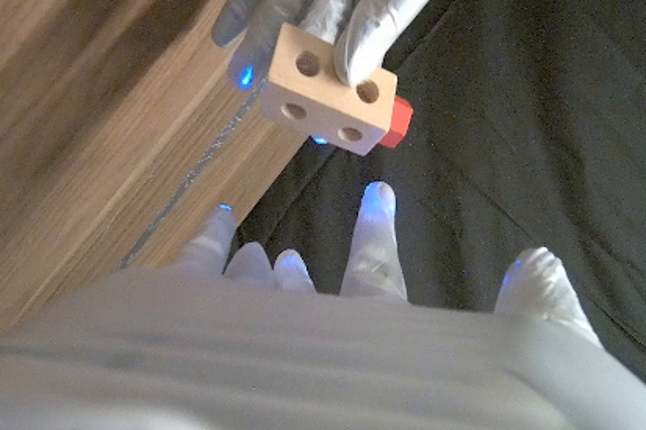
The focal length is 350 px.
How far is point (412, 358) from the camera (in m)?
0.064
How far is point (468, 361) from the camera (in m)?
0.064
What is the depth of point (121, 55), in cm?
23.1
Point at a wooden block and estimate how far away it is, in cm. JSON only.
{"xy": [340, 113], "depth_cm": 17.4}
